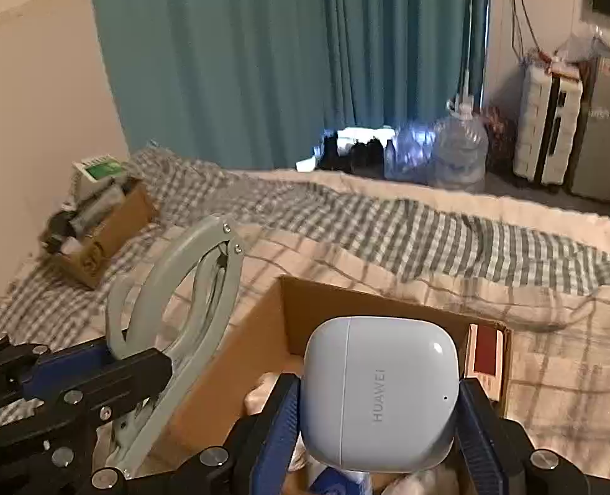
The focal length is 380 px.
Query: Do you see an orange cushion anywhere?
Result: Nope.
Query: Less than 0.2 m between the lens and the white Huawei earbud case?
Result: Yep.
Query: Work out how far the spot at pixel (496, 425) is from the camera's viewpoint.
Result: 0.080 m.
Query: How far into the scene is the open cardboard box at pixel (230, 366), counting from the camera?
Result: 0.301 m.
